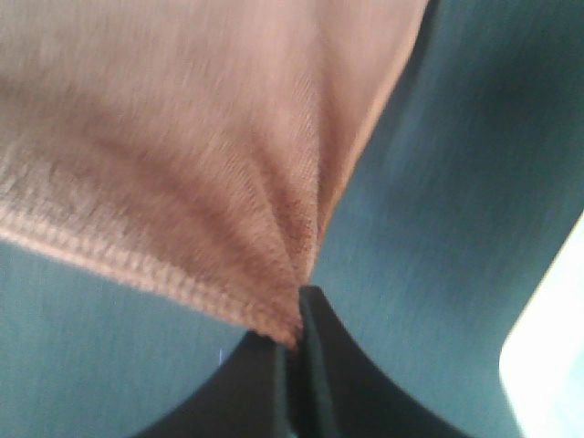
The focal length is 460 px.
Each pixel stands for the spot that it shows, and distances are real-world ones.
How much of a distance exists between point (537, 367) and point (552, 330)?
2.4 centimetres

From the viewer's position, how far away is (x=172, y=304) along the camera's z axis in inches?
11.06

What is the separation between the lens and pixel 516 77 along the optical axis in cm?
22.9

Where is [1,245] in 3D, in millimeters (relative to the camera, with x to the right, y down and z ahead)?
(-178, 26, 283)

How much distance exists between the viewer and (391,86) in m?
0.233

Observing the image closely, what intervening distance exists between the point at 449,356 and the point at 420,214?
0.089 meters

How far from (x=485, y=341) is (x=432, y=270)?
0.054 metres

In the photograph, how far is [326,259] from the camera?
0.866ft

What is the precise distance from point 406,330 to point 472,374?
47 millimetres

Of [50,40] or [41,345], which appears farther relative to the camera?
[41,345]

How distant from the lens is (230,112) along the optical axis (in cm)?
24.4

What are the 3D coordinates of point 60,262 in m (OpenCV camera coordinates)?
(-0.140, 0.036, 0.278)

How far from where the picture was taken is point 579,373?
0.252 m

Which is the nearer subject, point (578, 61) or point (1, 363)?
point (578, 61)

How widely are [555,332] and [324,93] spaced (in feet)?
0.589

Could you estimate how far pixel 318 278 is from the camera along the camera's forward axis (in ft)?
0.880

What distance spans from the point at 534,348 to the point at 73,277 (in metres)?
0.272

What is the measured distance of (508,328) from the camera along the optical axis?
0.860 ft

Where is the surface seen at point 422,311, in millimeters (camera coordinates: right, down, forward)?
(76, 63, 266)

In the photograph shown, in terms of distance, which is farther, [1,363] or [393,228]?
[1,363]

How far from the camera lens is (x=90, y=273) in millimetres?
279
